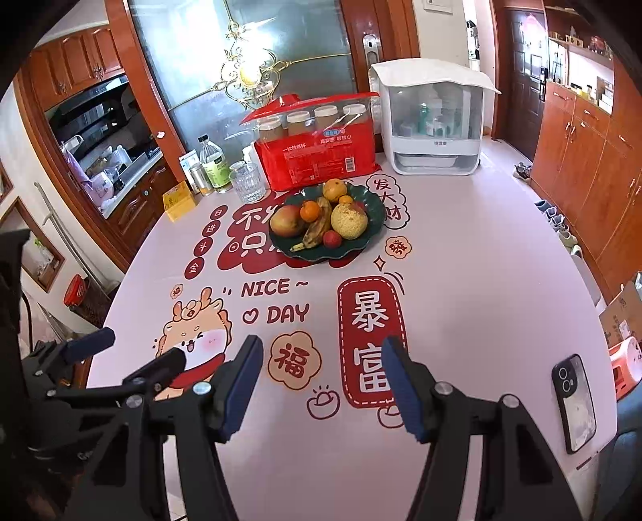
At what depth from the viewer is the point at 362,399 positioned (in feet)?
0.942

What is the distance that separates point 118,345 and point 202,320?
26.7 centimetres

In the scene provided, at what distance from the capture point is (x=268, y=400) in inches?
12.10

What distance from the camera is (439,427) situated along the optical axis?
6.2 centimetres

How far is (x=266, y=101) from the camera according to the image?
0.582 metres

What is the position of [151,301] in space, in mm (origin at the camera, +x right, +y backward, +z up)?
(-399, -471, -61)

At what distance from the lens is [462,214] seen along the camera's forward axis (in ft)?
1.491

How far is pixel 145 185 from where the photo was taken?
4.366 feet

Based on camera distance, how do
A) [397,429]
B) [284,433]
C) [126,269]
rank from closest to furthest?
[397,429], [284,433], [126,269]

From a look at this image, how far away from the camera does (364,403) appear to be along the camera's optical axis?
284mm

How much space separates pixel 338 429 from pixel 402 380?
235mm

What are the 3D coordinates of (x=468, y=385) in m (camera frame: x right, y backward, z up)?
(0.198, -0.264, -0.148)

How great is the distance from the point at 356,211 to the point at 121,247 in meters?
1.437

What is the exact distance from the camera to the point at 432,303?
0.351 meters

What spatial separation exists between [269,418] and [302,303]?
7.40 inches

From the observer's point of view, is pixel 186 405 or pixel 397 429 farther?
pixel 397 429

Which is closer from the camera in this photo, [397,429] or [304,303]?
[397,429]

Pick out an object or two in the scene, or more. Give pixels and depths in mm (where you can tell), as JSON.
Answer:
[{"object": "dark green plate", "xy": [375, 225], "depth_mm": 445}, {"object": "phone", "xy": [574, 401]}, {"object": "apple", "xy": [287, 221], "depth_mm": 445}, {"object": "spotted pear", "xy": [349, 221], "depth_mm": 417}, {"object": "brown banana", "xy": [317, 231], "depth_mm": 443}]
